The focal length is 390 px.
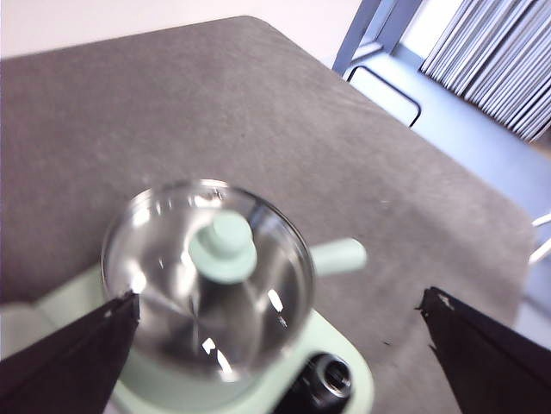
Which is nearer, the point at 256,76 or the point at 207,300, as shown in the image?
the point at 207,300

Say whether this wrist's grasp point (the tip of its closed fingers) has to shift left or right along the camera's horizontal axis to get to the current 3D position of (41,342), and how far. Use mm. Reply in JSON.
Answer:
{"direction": "left", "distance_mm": 56}

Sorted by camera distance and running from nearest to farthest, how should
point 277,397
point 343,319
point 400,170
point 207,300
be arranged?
point 207,300 < point 277,397 < point 343,319 < point 400,170

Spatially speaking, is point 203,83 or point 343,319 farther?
point 203,83

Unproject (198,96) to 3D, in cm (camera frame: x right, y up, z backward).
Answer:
(-14.0, 18.6, -65.5)

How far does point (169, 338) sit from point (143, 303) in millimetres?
30

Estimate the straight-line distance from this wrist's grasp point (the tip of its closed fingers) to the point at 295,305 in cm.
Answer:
18.5

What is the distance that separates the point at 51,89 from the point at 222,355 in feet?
1.582

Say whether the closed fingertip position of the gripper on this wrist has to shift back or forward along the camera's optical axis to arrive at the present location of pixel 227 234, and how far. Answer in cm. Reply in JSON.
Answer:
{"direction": "forward", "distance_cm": 13.8}

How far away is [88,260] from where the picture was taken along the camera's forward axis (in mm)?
408

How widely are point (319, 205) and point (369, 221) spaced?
0.084 meters

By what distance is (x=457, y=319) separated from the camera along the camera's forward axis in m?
0.099

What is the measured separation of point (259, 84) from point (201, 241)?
0.541 m

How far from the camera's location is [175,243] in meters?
0.293

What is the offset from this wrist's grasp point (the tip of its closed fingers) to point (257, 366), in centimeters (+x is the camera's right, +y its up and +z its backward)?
(-1.7, -7.3, -13.1)

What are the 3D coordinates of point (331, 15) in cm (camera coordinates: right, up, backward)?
(16.2, 63.5, -130.4)

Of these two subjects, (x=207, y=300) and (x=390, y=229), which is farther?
(x=390, y=229)

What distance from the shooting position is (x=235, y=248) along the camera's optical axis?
263 mm

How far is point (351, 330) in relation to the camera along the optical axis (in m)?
0.467

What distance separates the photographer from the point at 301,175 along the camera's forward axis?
2.029 ft

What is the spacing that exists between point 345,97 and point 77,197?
1.902 feet

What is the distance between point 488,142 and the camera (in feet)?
9.303

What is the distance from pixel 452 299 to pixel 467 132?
3.059 metres

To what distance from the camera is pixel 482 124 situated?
3014mm

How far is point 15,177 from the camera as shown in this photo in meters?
0.441

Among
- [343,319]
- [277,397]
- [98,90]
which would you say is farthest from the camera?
[98,90]

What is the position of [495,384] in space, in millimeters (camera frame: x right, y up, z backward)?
(47, -39, -86)
